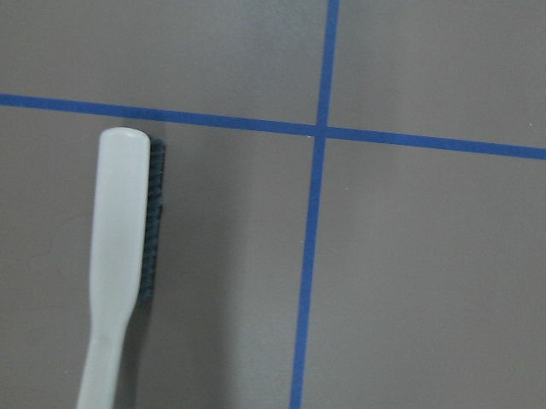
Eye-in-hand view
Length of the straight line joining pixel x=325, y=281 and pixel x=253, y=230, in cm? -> 7.8
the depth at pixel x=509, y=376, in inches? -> 13.9
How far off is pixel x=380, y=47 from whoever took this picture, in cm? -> 35.1
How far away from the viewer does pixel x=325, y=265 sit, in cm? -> 35.1
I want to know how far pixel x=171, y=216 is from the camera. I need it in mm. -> 351
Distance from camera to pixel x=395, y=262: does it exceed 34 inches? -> no
